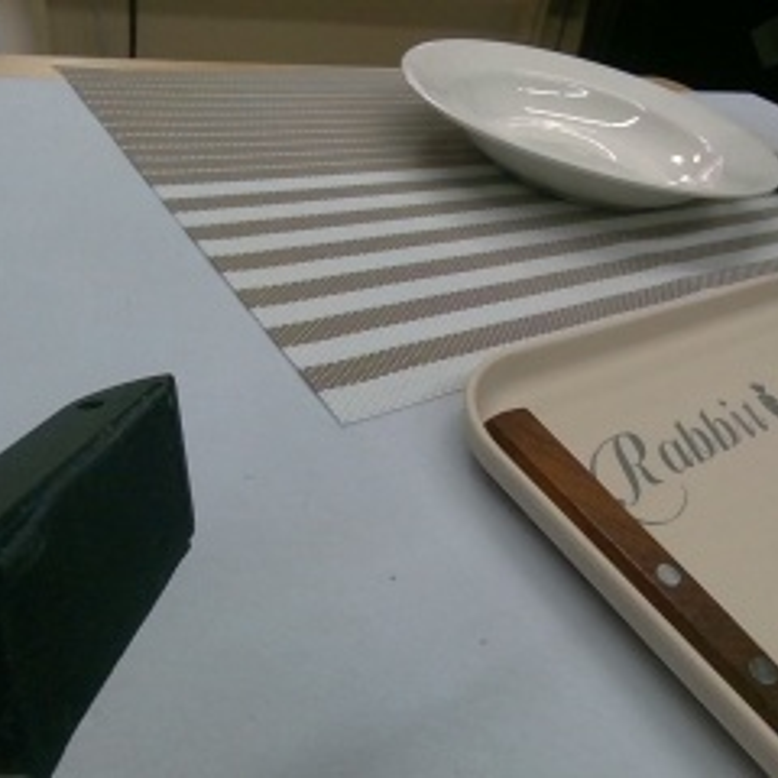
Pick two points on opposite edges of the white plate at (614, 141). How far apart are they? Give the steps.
Physical size: about 19.2 cm
Edge pixels: (405, 76), (774, 189)
Size in the image = sqrt((774 - 405)^2 + (189 - 76)^2) = 386 px
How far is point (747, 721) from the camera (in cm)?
13.8
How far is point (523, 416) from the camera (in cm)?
19.6
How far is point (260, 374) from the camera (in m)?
0.21
